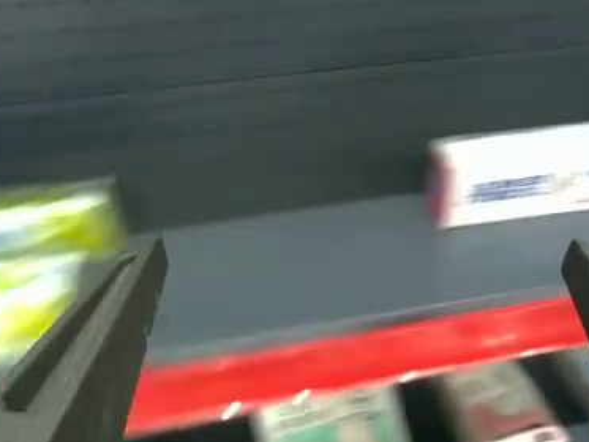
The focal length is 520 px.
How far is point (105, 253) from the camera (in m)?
0.405
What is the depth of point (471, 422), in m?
0.702
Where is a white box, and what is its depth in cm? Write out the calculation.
Position in the image: (559, 166)
Endpoints: (559, 126), (569, 212)
Apparent size = √((569 − 559)² + (212 − 126)²) = 87 px
Physical size ≈ 6.8 cm
Distance = focal length × physical size ÷ apparent size = 520 × 6.8 ÷ 87 = 40.6 cm
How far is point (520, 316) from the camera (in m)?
0.351
